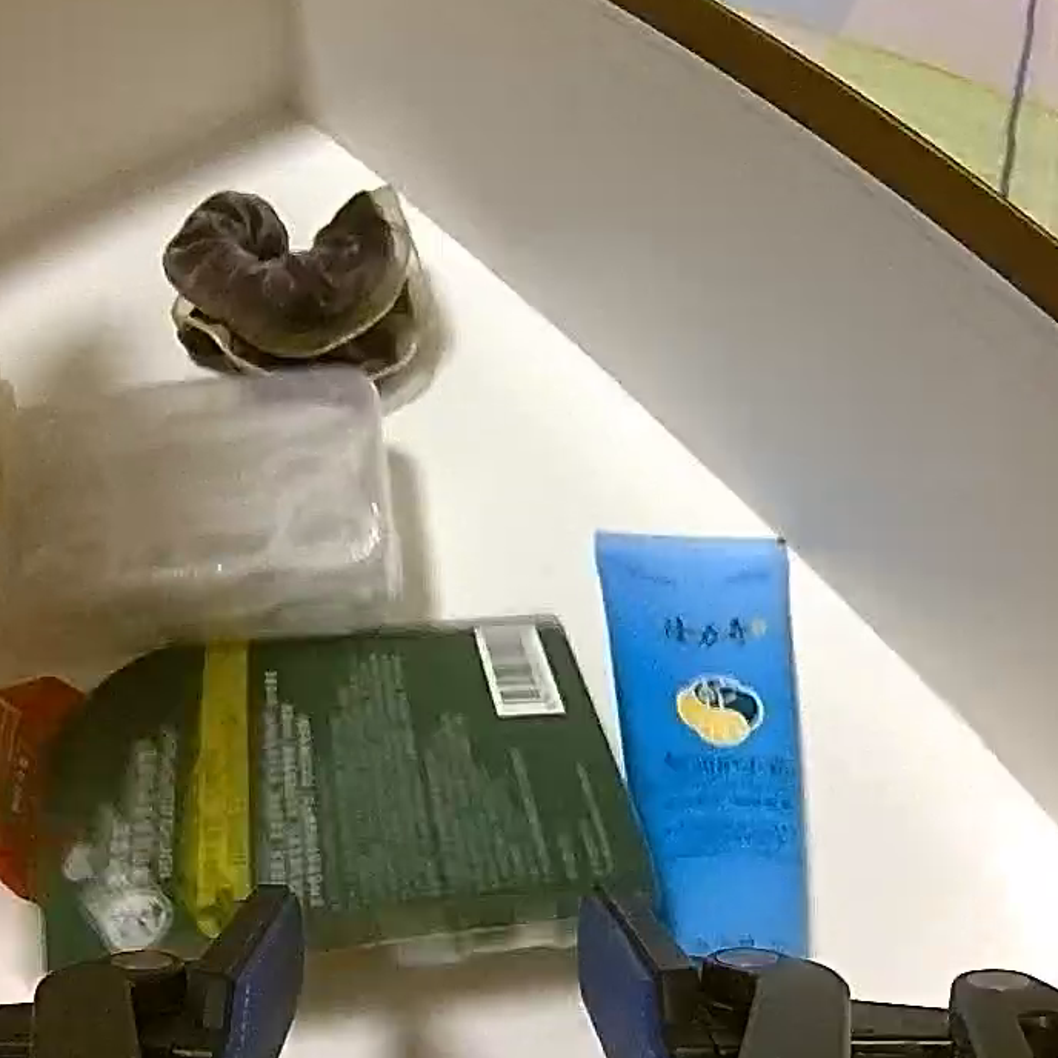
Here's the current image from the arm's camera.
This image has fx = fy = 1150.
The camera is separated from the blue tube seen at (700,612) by 25 cm.
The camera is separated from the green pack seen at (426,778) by 21 cm.
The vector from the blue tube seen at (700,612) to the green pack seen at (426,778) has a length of 8 cm.
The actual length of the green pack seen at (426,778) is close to 11 cm.
